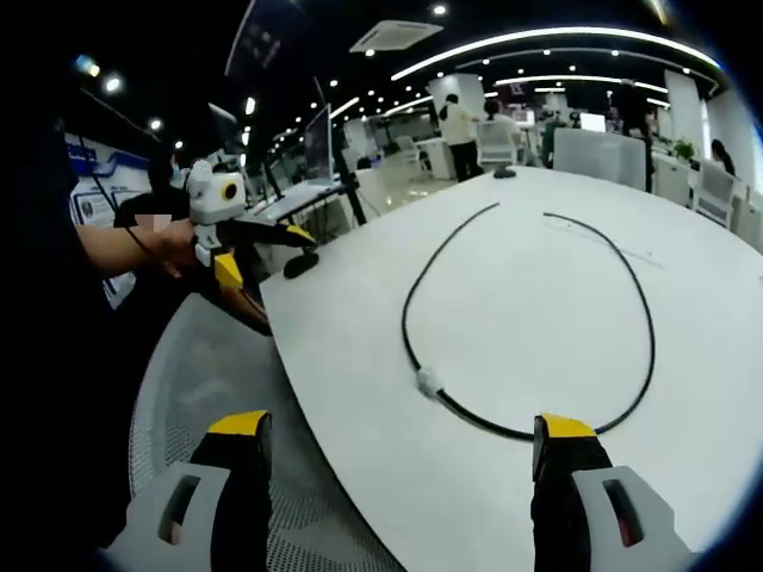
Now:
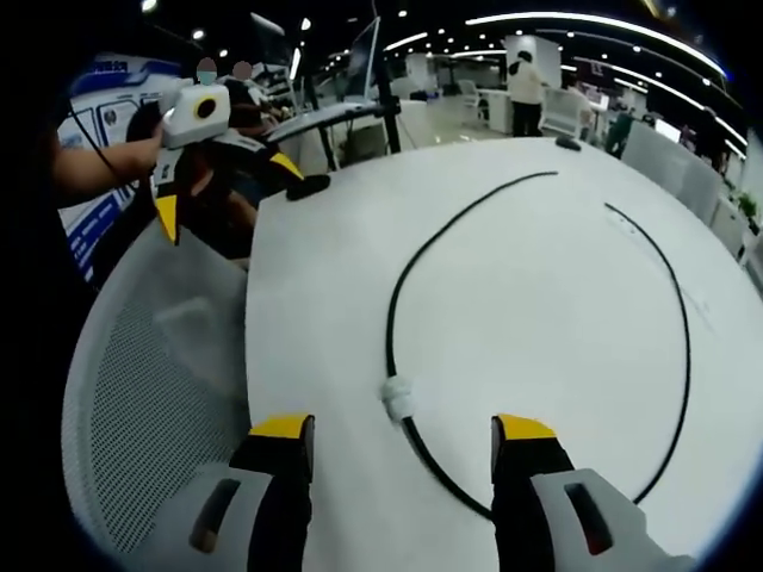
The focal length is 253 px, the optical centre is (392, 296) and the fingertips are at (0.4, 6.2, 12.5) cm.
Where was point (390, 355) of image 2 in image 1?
[413, 357]
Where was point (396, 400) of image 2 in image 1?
[428, 380]
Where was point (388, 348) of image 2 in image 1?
[410, 353]
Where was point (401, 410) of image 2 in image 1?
[434, 385]
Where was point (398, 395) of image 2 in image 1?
[428, 376]
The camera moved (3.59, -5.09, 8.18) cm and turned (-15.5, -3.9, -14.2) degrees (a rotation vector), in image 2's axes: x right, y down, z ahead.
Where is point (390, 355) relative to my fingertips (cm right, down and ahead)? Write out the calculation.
In image 1: (413, 357)
Lens distortion: small
Corrected for the turn = (413, 357) rotated by (15.5, 3.9, 14.2) degrees = (423, 294)
Disparity in y = 294 - 355 = -61 px
Pixels from centre = 294 - 296 = -2 px
Depth = (focal length * move down - pixels from centre * move ahead) / disparity = (253 * (-5.09) - (-2) * 8.18) / (-61) = (-1287.77 - (-16.36)) / (-61) = -1271.41 / (-61) = 20.8 cm
Right of the camera = (x - centre x) * depth / focal length = (390 - 392) * 20.8 / 253 = -0.2 cm
Down from the camera = (y - centre y) * depth / focal length = (355 - 296) * 20.8 / 253 = 4.9 cm
From the fingertips = (right, down, depth) - fingertips = (-0.2, 4.9, 20.8) - (0.4, 6.2, 12.5) = (-0.6, -1.3, 8.3) cm
Between the fingers? no
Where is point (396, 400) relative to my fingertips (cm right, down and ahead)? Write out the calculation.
In image 1: (428, 380)
Lens distortion: small
Corrected for the turn = (428, 380) rotated by (15.5, 3.9, 14.2) degrees = (431, 318)
Disparity in y = 318 - 400 = -82 px
Pixels from centre = 318 - 296 = 22 px
Depth = (focal length * move down - pixels from centre * move ahead) / disparity = (253 * (-5.09) - 22 * 8.18) / (-82) = (-1287.77 - 179.96) / (-82) = -1467.73 / (-82) = 17.9 cm
Right of the camera ~ 0.3 cm
Down from the camera ~ 7.8 cm
From the fingertips = (right, down, depth) - fingertips = (0.3, 7.8, 17.9) - (0.4, 6.2, 12.5) = (-0.1, 1.6, 5.4) cm
Between the fingers? no
